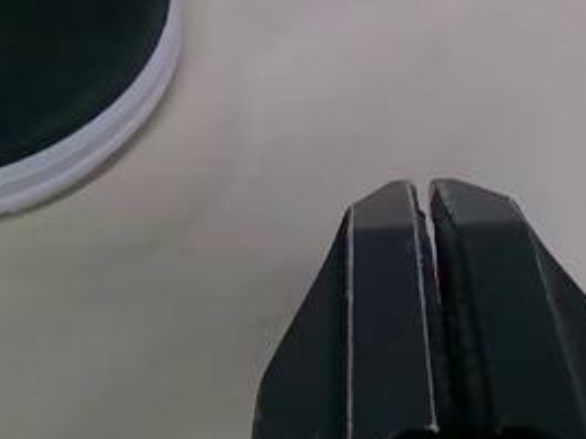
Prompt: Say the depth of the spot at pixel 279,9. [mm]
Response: 208mm

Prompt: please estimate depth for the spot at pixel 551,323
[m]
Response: 0.067m

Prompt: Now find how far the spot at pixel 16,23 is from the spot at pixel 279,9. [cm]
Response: 6.2cm

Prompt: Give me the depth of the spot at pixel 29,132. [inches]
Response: 6.6in

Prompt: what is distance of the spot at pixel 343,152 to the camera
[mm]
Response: 190mm

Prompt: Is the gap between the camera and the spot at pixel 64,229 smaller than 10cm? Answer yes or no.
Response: no

